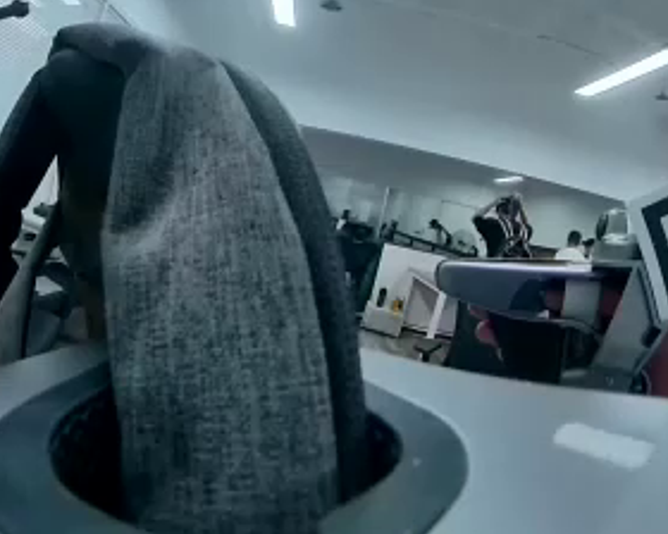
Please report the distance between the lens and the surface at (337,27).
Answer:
about 368.8 cm
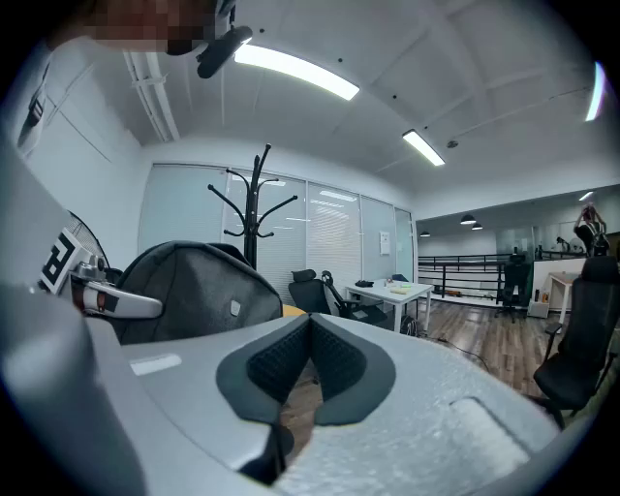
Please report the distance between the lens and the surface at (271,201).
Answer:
about 183.4 cm
